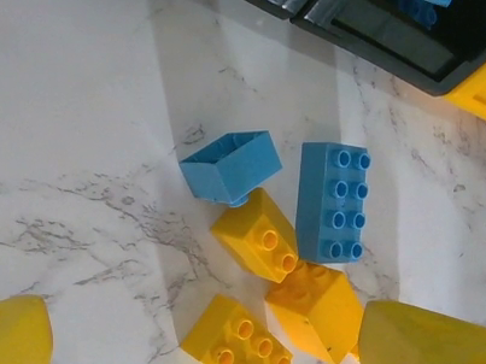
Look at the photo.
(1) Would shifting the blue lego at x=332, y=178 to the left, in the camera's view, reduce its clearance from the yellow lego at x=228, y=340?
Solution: Yes
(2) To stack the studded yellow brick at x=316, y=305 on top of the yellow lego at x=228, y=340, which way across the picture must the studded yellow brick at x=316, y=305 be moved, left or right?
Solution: Left
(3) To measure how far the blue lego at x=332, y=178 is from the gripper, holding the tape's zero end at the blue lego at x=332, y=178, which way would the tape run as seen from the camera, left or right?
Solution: Left
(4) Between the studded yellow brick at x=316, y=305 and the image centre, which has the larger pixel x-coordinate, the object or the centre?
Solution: The object
